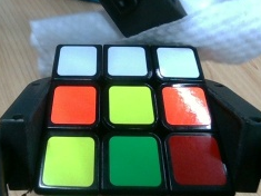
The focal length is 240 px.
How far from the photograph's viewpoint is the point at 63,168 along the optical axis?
6.1 centimetres

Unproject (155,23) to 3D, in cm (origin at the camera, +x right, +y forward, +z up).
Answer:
(0.9, 9.0, 2.7)

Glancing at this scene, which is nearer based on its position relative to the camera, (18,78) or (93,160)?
(93,160)

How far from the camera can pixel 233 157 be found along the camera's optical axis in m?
0.066

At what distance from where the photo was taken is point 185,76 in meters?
0.081

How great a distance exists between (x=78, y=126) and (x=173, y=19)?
0.051 metres

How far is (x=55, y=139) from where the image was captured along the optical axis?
0.213 ft

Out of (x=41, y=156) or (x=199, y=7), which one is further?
(x=199, y=7)

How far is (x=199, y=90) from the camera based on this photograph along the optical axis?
0.258 feet

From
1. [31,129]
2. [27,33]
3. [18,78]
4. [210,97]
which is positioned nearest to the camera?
[31,129]

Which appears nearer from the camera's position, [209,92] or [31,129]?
[31,129]

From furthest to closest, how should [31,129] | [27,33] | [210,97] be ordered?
[27,33] > [210,97] > [31,129]

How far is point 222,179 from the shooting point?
6.5 centimetres

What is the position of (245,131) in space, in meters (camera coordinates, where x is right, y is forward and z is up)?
(0.027, 0.062, -0.008)

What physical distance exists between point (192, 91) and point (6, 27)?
0.189m

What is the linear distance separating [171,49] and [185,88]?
0.020 metres

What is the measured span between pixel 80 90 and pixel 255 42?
74 mm

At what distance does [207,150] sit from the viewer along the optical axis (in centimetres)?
6.8

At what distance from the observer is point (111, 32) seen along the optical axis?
0.104m

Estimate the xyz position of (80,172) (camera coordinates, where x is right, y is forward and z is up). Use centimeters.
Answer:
(-1.3, 6.1, -1.9)

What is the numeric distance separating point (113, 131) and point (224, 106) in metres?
0.032

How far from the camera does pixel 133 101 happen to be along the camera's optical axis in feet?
0.241

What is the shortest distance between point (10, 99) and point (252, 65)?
0.247m
